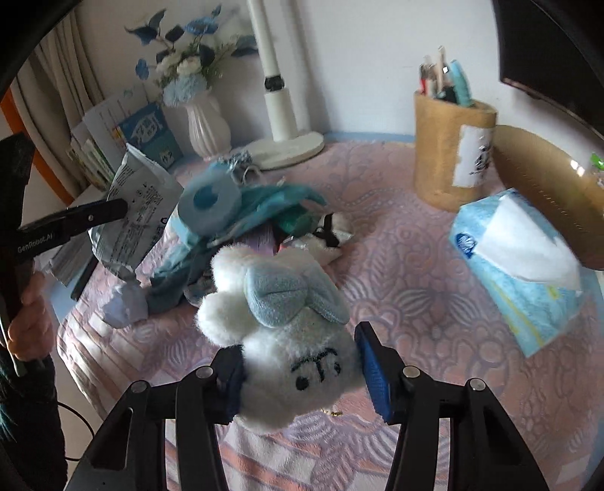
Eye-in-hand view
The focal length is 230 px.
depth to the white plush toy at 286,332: 9 cm
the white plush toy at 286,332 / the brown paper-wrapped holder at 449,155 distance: 21 cm
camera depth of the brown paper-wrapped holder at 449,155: 17 cm
